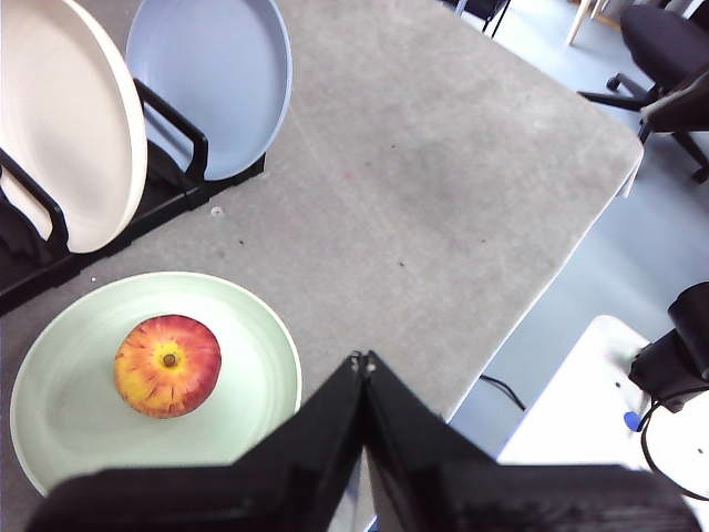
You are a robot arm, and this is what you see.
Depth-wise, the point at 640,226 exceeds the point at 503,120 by 135.2 cm.
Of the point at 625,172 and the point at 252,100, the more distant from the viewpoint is the point at 625,172.
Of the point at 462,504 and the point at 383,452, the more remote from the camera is the point at 383,452.
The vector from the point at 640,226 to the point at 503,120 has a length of 164.8 cm.
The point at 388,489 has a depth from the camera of 9.0 cm.
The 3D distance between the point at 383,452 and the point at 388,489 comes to 0.6 cm.
